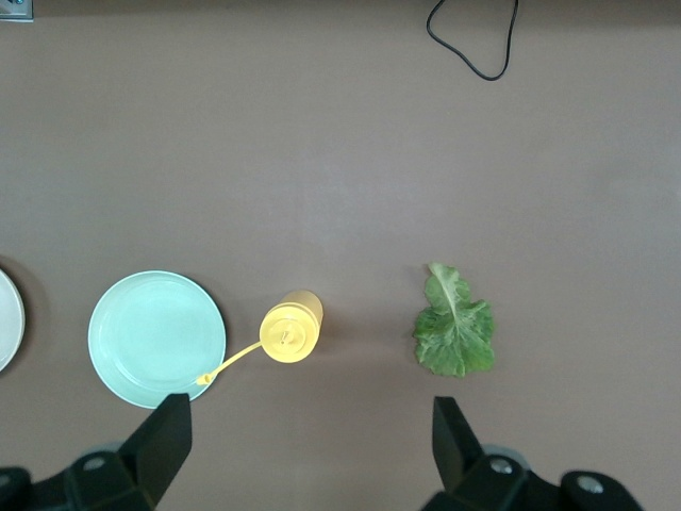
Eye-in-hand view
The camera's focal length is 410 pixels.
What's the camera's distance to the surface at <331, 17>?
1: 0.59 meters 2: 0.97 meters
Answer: 1
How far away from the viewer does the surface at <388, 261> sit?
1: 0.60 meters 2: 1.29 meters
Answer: 1
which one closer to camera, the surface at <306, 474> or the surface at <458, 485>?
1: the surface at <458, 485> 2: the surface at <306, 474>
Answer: 1
